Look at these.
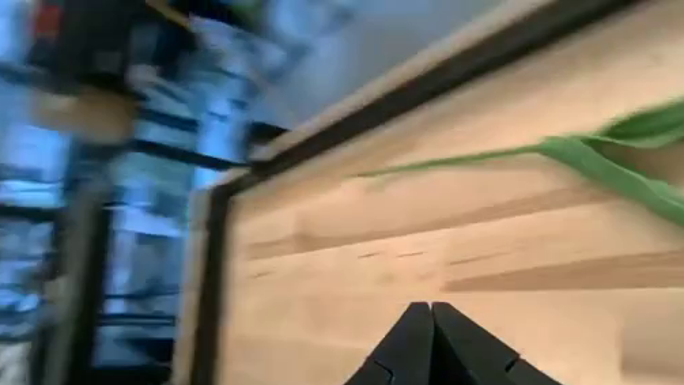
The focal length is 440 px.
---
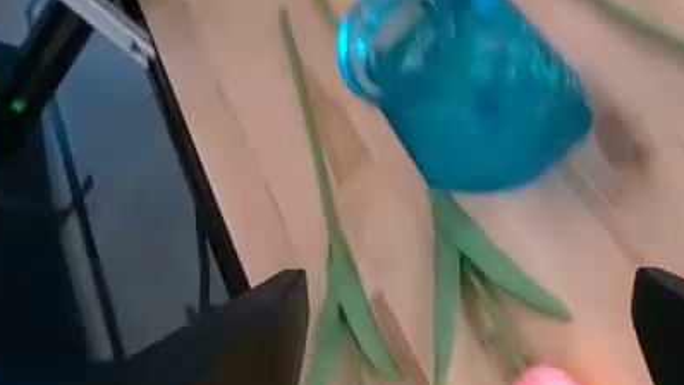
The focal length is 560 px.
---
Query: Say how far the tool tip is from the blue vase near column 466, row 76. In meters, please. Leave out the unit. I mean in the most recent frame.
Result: 0.099
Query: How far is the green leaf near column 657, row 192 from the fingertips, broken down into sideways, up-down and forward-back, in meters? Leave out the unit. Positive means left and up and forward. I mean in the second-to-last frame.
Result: (-0.105, 0.010, 0.093)
